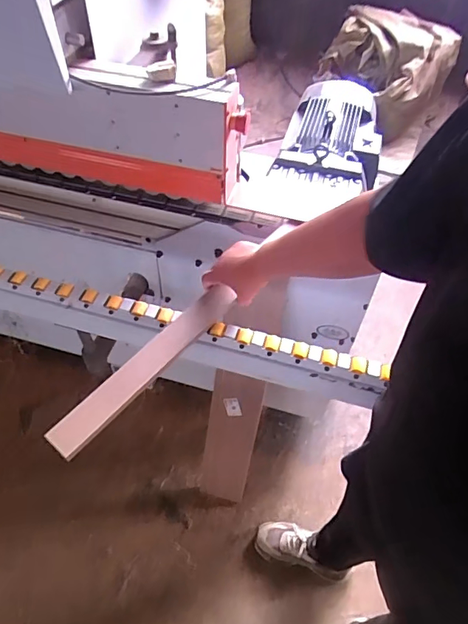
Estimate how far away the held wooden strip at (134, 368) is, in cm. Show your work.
Edge pixels: (54, 449), (228, 288)
Real size ≈ 39.2 cm
Apparent size = √((228 − 54)² + (449 − 288)²) = 237 px
Focal length ≈ 460 px
Depth = focal length × real size / apparent size = 460 × 39.2 / 237 = 76.1 cm
